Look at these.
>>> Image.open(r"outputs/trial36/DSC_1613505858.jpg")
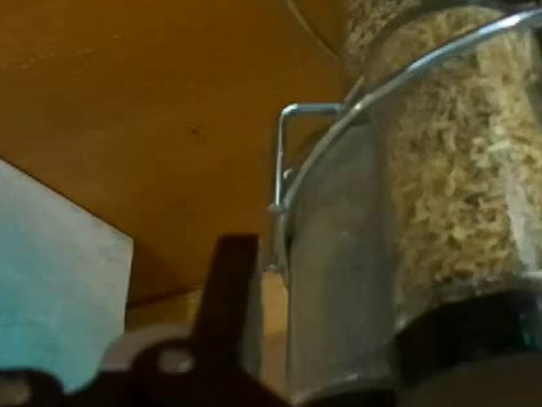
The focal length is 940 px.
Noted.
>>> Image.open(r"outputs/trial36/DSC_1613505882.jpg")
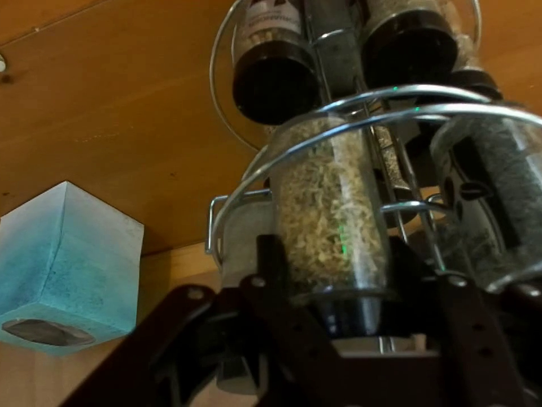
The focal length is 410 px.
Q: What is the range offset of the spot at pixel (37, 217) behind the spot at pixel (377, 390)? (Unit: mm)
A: 329
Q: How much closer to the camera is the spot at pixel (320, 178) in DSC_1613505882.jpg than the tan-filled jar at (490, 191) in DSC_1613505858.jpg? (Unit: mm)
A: 26
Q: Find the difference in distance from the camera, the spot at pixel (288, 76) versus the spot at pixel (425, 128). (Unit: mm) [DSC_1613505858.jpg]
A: 244
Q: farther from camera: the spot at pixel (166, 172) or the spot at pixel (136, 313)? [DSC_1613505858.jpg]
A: spot at pixel (136, 313)
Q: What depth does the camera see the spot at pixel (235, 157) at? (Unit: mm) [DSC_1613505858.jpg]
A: 482
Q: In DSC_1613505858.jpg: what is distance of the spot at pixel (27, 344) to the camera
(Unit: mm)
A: 456
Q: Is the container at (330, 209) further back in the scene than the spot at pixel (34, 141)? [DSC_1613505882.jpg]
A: no
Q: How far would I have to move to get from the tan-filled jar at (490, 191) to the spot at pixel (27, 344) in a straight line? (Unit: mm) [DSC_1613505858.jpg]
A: 328
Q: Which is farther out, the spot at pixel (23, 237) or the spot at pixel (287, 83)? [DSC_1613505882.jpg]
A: spot at pixel (23, 237)
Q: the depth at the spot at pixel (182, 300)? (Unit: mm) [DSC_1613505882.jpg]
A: 112
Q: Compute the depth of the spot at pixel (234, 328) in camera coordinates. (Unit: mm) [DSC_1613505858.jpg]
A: 127
